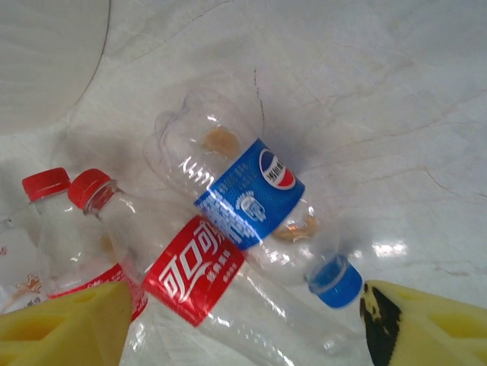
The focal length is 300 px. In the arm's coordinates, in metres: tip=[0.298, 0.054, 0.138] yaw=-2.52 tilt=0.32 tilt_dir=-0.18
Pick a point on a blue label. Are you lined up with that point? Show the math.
Blue label: at (257, 192)
Spot straight below the gripper: (273, 219)
Gap right in the picture ≈ -0.009 m
Gap up in the picture ≈ 0.014 m
Picture right, in the arm's axes = (cos(yaw), sin(yaw)) = (cos(-2.52), sin(-2.52)) = (-0.813, -0.582)
Picture up, in the arm's axes = (-sin(yaw), cos(yaw)) = (0.582, -0.813)
Move = gap right · picture right + gap up · picture up = -0.009 · (-0.813, -0.582) + 0.014 · (0.582, -0.813) = (0.015, -0.006) m
Goal = tip + move = (0.298, 0.054) + (0.015, -0.006) = (0.313, 0.048) m
Distance to move = √(0.015² + (-0.006)²) = 0.016 m
Lined up (within 0.02 m)? 0.016 < 0.02, so yes
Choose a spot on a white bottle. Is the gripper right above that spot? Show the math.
White bottle: at (217, 156)
Spot straight below the gripper: (273, 219)
Gap right in the picture ≈ -0.033 m
Gap up in the picture ≈ 0.031 m
Picture right, in the arm's axes = (cos(yaw), sin(yaw)) = (cos(-2.52), sin(-2.52)) = (-0.813, -0.582)
Picture up, in the arm's axes = (-sin(yaw), cos(yaw)) = (0.582, -0.813)
Move = gap right · picture right + gap up · picture up = -0.033 · (-0.813, -0.582) + 0.031 · (0.582, -0.813) = (0.045, -0.006) m
Goal = tip + move = (0.298, 0.054) + (0.045, -0.006) = (0.343, 0.048) m
Distance to move = √(0.045² + (-0.006)²) = 0.045 m
Lined up (within 0.02 m)? 0.045 ≥ 0.02, so no
